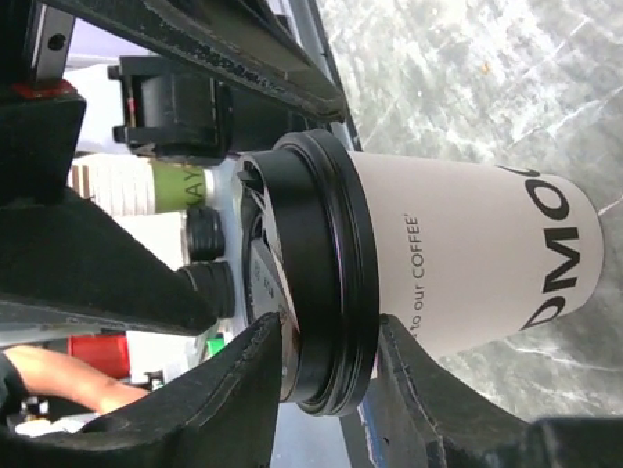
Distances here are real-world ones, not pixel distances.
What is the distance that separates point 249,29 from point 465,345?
0.115 m

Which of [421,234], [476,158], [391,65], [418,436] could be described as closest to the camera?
[418,436]

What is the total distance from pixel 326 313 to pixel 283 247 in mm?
20

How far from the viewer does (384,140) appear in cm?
36.1

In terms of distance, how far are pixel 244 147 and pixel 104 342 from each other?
203.4 cm

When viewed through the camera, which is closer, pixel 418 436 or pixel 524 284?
pixel 418 436

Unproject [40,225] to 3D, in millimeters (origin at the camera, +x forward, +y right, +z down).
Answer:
(189, -91, -3)

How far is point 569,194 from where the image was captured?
20.0 centimetres

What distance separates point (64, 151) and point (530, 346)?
8.17 inches

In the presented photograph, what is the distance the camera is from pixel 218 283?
0.812 m

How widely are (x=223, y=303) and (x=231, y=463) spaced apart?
73.6cm

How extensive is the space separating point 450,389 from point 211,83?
16.18 inches

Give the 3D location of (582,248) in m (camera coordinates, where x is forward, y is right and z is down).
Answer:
(0.190, 0.098, 0.005)

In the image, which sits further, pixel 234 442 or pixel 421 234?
pixel 421 234

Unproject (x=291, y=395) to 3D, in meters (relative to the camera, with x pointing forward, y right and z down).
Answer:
(0.153, -0.006, 0.046)

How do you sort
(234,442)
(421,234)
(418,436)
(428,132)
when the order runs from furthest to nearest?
(428,132) > (421,234) > (234,442) > (418,436)

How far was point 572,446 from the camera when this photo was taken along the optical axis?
3.1cm

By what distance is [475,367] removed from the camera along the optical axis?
0.924 feet

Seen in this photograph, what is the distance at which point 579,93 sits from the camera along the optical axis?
0.209 metres

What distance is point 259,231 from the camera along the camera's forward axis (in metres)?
0.162

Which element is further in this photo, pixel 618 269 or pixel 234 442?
pixel 618 269

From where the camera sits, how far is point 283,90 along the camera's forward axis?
127mm

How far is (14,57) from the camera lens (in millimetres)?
173
